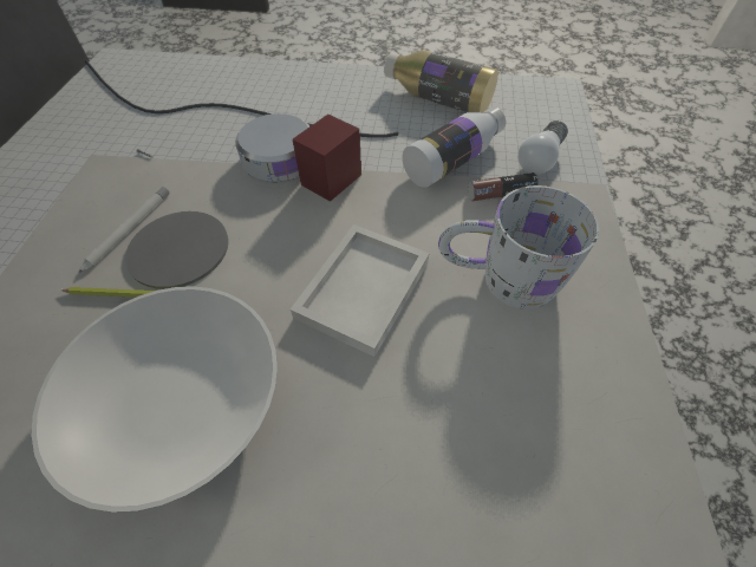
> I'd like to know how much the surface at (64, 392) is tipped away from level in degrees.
50 degrees
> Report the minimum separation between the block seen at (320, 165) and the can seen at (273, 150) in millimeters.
7 mm
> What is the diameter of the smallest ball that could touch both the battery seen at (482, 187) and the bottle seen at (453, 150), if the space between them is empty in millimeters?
24 mm
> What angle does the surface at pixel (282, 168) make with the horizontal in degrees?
90 degrees
